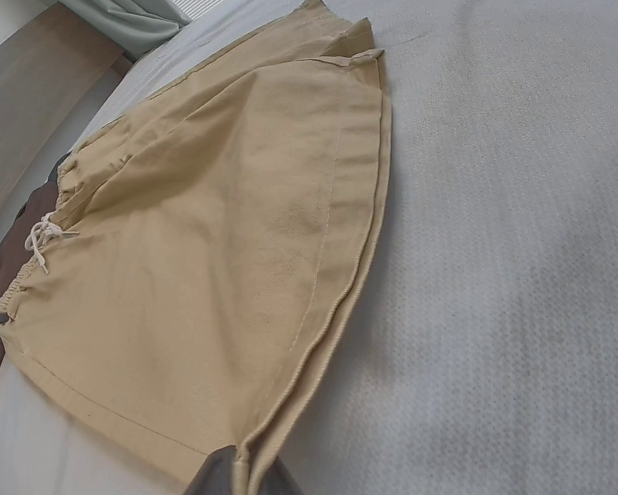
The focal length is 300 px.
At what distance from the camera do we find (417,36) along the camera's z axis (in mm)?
198

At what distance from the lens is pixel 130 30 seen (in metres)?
0.939

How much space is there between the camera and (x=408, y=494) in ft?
0.241

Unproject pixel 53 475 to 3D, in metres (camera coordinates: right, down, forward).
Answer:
(-0.180, 0.165, 0.129)

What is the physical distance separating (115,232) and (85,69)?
4.082 feet

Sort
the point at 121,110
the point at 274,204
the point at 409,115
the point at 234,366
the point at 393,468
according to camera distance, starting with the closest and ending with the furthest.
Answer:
the point at 393,468 → the point at 234,366 → the point at 274,204 → the point at 409,115 → the point at 121,110

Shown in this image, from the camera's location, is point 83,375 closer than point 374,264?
No

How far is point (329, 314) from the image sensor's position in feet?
0.334

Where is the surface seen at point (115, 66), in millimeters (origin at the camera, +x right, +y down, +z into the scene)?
(-784, -828, 1055)

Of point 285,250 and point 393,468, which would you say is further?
point 285,250

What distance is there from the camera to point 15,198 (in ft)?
2.236

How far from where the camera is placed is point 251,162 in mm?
150

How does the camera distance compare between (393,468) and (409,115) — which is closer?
(393,468)

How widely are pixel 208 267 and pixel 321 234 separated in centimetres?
6.6

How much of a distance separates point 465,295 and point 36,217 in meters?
0.629

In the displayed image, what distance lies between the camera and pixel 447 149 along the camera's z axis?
0.136 meters

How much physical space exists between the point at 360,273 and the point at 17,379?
40.2cm

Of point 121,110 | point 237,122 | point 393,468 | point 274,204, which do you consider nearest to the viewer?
point 393,468

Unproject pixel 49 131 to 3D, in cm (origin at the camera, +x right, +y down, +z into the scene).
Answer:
(-88.1, -45.5, 80.1)

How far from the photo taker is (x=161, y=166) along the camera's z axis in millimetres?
208

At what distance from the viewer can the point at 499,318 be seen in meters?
0.091

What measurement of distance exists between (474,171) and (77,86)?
1.367m

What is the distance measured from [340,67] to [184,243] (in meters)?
0.141
